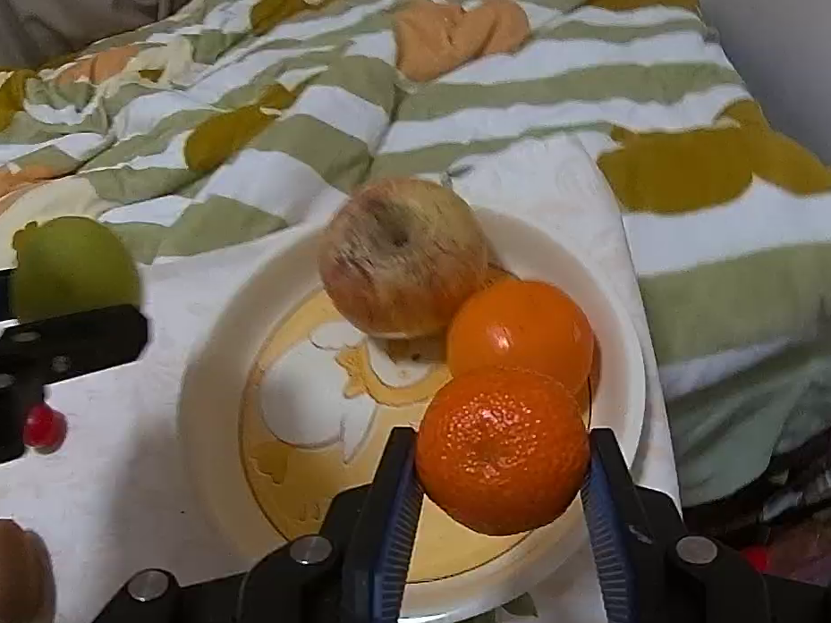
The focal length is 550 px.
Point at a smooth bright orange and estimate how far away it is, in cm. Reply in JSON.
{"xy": [520, 335], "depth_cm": 20.6}
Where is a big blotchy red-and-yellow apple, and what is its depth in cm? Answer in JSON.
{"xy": [403, 257], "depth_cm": 21.4}
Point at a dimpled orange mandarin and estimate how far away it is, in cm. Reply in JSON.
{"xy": [502, 451], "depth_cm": 10.0}
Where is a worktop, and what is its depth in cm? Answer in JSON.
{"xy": [157, 530], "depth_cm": 21.4}
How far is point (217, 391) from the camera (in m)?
0.231
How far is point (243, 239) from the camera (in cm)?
50.9
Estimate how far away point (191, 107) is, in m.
0.707
